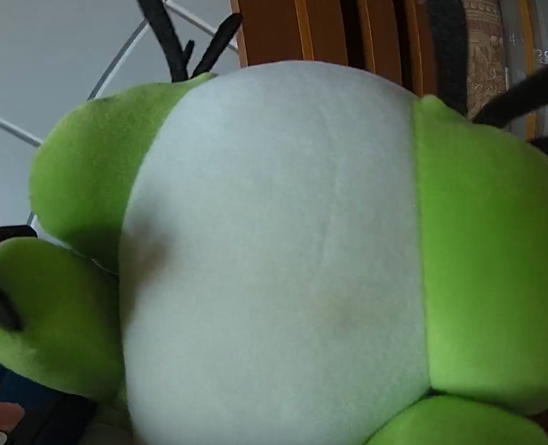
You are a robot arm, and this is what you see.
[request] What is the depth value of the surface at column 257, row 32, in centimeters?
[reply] ~61.3 centimeters
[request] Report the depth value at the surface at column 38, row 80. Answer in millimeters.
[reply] ~598 millimeters
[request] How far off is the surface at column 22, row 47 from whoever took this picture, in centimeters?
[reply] ~54.6 centimeters
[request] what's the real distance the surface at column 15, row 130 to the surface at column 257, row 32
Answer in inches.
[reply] ~25.0 inches
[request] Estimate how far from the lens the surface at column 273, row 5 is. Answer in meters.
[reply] ~0.595 meters
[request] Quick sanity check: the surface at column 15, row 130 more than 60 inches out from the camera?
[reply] No
